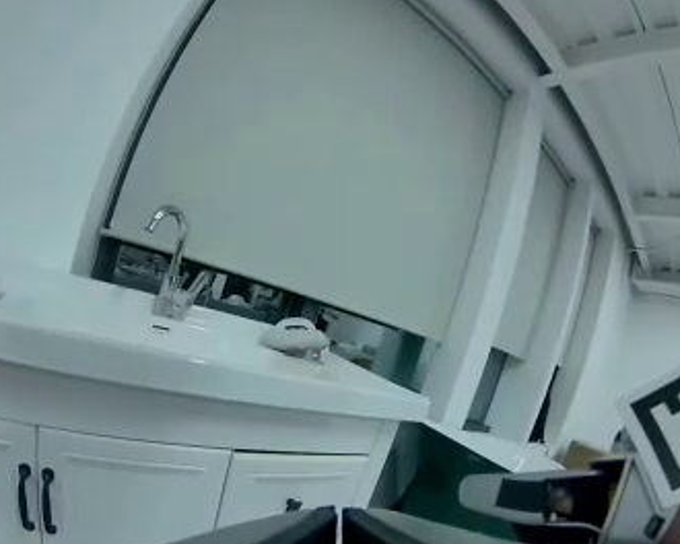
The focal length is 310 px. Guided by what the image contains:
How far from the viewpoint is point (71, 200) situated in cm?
67.8

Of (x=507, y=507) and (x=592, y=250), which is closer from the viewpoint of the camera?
(x=507, y=507)

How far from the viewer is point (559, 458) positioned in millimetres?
2361

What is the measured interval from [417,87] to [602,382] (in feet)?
11.88

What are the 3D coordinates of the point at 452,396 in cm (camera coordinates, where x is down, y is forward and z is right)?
(61.4, 144.5, 58.3)

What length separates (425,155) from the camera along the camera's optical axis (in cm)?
152.6

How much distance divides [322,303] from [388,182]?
61.9 centimetres

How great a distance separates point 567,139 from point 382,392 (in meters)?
2.51

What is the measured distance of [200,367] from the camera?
372mm

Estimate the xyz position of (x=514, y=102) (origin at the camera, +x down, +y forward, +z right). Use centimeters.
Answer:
(-113.5, 183.9, 108.3)

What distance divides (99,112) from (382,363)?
1.84 metres

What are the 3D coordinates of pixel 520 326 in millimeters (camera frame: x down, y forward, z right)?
(341, 2059, 1305)

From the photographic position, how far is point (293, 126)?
1.19 meters

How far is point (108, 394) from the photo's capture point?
339 millimetres

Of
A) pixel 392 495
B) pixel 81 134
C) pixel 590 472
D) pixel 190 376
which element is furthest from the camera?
pixel 392 495

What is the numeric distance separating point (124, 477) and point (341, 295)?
3.400 feet

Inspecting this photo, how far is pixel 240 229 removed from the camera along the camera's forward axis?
109.5 cm

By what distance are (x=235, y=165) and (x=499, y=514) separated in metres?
1.17

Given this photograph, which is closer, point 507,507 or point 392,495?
point 507,507

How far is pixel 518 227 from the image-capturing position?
5.524 feet

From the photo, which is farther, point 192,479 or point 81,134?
point 81,134

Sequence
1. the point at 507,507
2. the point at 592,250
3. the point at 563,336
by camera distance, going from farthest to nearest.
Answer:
1. the point at 592,250
2. the point at 563,336
3. the point at 507,507

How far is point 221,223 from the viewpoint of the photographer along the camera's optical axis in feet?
3.49
